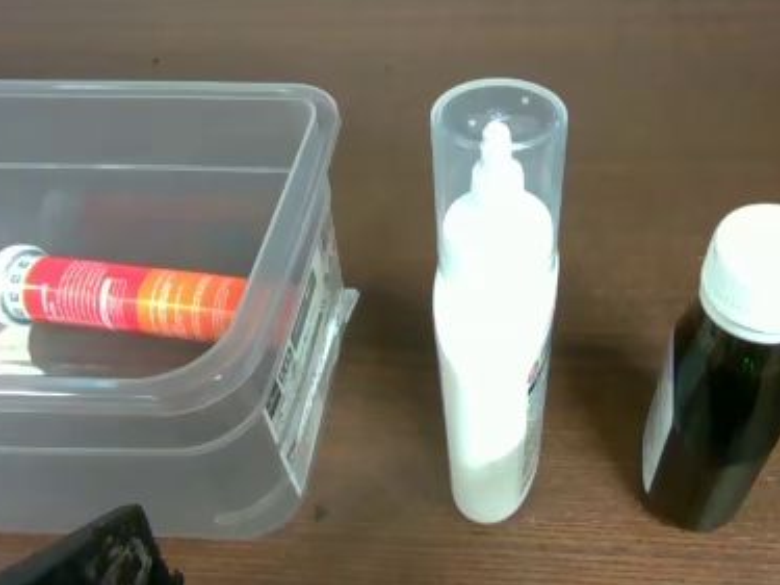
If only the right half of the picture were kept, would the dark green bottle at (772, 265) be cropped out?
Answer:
no
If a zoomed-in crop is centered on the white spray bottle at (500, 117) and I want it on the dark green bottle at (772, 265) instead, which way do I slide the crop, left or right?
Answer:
right
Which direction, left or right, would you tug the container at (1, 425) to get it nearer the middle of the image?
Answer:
right
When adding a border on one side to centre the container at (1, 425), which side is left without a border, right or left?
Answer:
right
